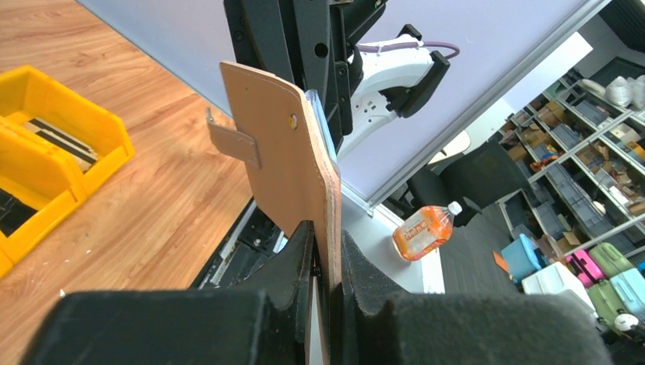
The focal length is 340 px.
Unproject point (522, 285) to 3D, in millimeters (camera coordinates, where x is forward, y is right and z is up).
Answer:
(3306, 2016, -1036)

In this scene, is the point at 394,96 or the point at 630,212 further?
the point at 630,212

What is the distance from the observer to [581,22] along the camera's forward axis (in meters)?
0.661

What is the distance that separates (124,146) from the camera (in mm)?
545

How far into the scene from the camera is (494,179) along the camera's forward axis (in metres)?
2.365

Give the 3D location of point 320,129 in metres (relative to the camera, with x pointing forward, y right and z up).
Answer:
(0.121, -0.001, 0.019)

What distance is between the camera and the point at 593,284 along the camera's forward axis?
318.8 cm

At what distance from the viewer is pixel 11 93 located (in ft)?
1.589

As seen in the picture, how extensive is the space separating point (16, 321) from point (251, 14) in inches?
16.53

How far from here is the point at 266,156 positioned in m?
0.157

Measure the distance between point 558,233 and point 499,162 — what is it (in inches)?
87.92

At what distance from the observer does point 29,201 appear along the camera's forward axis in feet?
1.468

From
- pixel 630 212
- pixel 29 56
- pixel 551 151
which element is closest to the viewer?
pixel 29 56

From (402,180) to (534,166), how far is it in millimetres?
4791

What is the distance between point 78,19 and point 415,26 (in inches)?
29.11

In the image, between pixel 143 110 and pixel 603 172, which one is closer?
pixel 143 110

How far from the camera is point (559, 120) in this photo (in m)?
5.047

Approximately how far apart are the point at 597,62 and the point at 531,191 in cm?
234.2

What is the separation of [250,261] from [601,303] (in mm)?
3698

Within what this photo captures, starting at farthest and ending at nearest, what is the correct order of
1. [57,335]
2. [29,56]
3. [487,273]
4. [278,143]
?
[487,273] → [29,56] → [278,143] → [57,335]

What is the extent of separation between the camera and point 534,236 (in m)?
4.099

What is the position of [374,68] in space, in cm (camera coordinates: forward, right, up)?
(40.9, 6.4, 13.8)

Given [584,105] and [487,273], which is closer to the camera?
[487,273]
